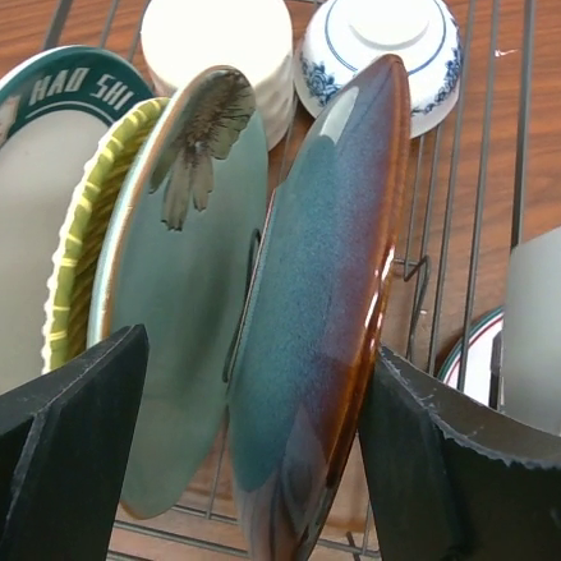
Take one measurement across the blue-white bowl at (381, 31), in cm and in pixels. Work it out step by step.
True size ≈ 10.2 cm
Edge pixels: (304, 36), (460, 68)
Size in pixels = √((460 - 304)² + (68 - 36)²) = 159 px
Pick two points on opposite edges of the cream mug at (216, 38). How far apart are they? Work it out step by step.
True size ≈ 8.8 cm
Edge pixels: (148, 4), (291, 77)
Size in pixels = √((291 - 148)² + (77 - 4)²) = 161 px
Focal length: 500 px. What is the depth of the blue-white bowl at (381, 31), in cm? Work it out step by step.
Distance from the camera = focal length · true size / size in pixels = 500 · 10.2 / 159 = 32.1 cm
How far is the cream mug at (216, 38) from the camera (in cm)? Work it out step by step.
Distance from the camera = focal length · true size / size in pixels = 500 · 8.8 / 161 = 27.3 cm
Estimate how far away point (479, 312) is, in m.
0.33
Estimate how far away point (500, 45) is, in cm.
38.3
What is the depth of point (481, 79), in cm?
37.6
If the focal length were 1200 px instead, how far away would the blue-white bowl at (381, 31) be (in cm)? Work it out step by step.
Distance from the camera = focal length · true size / size in pixels = 1200 · 10.2 / 159 = 77.0 cm
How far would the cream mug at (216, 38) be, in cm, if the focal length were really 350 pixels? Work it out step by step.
Distance from the camera = focal length · true size / size in pixels = 350 · 8.8 / 161 = 19.1 cm
